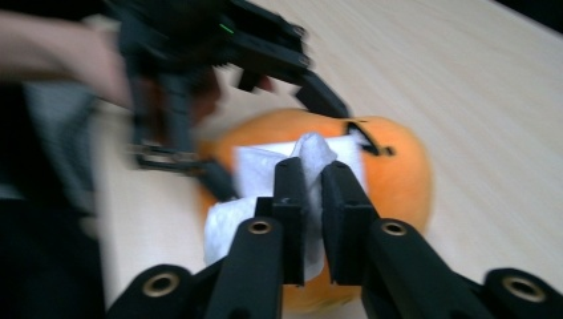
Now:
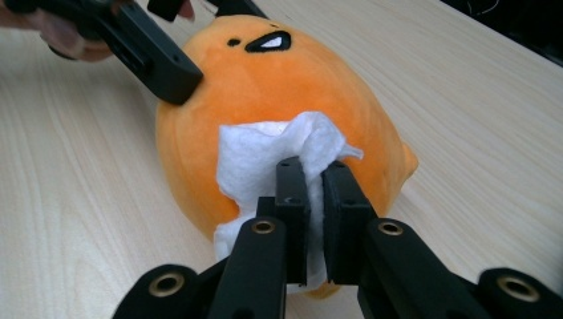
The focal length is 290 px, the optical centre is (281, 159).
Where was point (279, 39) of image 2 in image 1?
moved
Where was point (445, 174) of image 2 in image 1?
[538, 219]
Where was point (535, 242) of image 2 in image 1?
out of view
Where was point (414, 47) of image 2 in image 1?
[509, 81]
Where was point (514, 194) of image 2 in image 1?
out of view
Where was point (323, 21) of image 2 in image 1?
[412, 55]
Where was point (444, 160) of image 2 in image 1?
[537, 204]
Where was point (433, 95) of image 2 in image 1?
[528, 134]
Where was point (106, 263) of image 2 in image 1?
hidden
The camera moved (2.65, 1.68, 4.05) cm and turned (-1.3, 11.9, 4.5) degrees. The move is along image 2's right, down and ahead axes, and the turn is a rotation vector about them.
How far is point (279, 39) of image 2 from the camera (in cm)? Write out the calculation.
In image 1: it moved, so can't triangulate
Estimated depth: about 11.9 cm
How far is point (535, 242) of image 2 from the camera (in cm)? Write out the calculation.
In image 1: out of view, so can't triangulate
Estimated depth: about 20.4 cm
